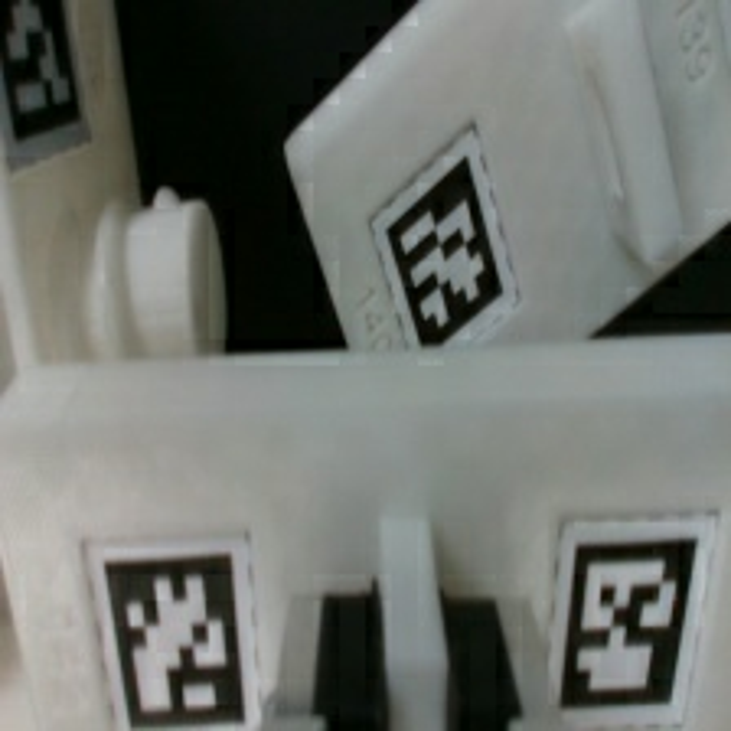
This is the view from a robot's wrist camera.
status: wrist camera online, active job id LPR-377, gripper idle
Identify whichever of the point at column 344, row 89 and the point at column 657, row 582 lies farther from the camera.
point at column 344, row 89
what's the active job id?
the active job id is LPR-377.
depth of the tilted white tagged panel at column 442, row 246
Give it in centimetres. Just the number.
11.5
From where this photo was taken, how far away is the point at column 305, row 70 in centimetres? Just the number.
12.1
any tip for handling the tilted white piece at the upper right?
grip the raised ridge, keep the tag uncovered
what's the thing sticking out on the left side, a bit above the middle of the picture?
it's a round white knob-like piece with a small nub on top.
Would you say the point at column 197, row 458 sits under 10 cm away from the camera? Answer yes or no.
Yes.
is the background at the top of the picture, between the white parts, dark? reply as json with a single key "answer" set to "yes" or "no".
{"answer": "yes"}
